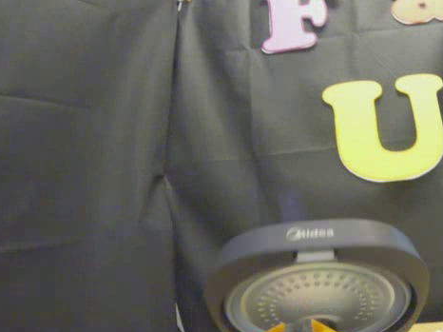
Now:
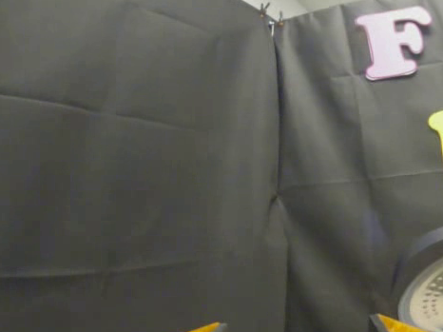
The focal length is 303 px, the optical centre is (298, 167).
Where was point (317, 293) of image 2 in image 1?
[206, 278]
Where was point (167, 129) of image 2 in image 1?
[49, 108]
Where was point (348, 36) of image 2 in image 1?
[251, 10]
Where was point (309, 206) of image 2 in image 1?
[194, 186]
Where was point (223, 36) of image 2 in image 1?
[122, 13]
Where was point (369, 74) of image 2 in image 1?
[265, 48]
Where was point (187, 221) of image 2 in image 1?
[65, 201]
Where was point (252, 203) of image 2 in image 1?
[135, 183]
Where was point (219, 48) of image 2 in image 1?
[115, 24]
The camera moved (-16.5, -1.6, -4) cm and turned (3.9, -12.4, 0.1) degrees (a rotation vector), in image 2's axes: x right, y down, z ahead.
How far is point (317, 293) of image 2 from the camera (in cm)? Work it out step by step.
Match in image 1: (206, 278)
Lens distortion: too large to triangulate
Estimated depth ≈ 92.6 cm
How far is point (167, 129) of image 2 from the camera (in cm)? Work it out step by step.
Match in image 1: (49, 108)
Lens distortion: too large to triangulate
Estimated depth ≈ 78.5 cm
